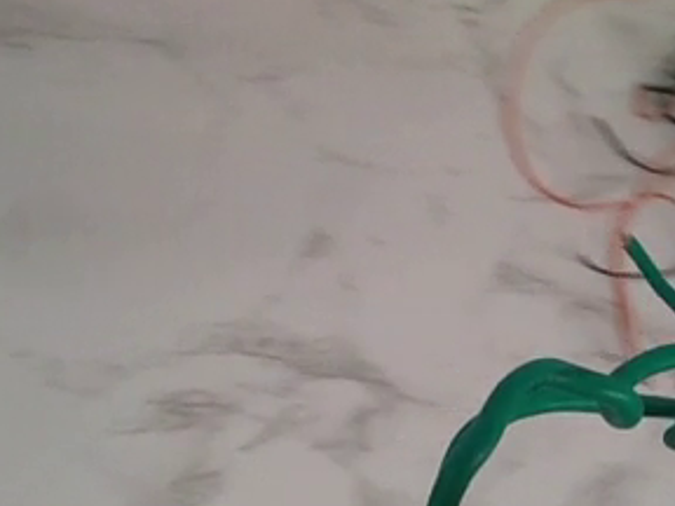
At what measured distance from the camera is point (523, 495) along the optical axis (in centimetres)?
36.3

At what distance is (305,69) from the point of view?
38.2 centimetres

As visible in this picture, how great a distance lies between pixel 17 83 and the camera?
1.120 feet

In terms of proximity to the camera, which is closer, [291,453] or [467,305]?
[291,453]

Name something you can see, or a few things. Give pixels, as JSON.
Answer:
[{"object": "green cable", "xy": [610, 394]}]

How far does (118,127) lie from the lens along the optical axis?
34.9cm

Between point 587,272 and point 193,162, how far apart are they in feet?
0.58

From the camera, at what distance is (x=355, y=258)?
1.203 ft

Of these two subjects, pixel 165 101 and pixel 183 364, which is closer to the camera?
pixel 183 364

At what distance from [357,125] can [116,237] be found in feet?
0.36

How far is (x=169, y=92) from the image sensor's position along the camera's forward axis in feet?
1.18

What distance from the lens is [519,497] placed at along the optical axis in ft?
1.19

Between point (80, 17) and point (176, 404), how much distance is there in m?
0.15

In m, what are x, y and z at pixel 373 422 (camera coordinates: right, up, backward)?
(0.014, -0.066, -0.351)

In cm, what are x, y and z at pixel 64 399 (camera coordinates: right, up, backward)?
(-9.2, -5.0, -31.7)

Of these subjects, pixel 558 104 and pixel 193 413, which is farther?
pixel 558 104

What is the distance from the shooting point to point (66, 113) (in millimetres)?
344

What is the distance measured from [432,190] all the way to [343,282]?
5.9 centimetres
